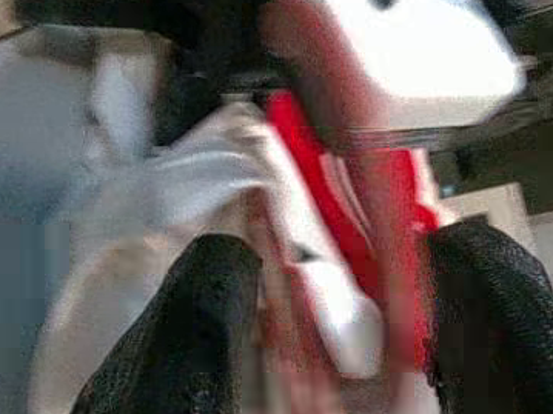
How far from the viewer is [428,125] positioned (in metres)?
0.133

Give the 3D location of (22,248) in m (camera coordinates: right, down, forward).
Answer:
(-0.074, 0.012, 0.183)

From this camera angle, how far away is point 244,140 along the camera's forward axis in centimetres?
17.2

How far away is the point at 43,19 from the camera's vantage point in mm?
183

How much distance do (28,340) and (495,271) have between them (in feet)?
0.456

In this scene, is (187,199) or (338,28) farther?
(187,199)

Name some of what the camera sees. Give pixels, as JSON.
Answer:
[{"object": "red hanger", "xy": [378, 262]}]

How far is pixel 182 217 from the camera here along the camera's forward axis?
16.9 cm

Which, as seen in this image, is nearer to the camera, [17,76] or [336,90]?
[336,90]

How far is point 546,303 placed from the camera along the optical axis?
71 mm

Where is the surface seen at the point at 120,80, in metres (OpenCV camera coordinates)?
(-0.056, -0.045, 0.222)

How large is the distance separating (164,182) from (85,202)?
0.106 ft

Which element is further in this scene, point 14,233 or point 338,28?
point 14,233

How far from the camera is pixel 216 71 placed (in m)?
0.160

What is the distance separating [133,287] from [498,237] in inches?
4.35

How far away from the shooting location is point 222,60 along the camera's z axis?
0.520 feet

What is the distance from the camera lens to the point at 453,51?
0.132 meters
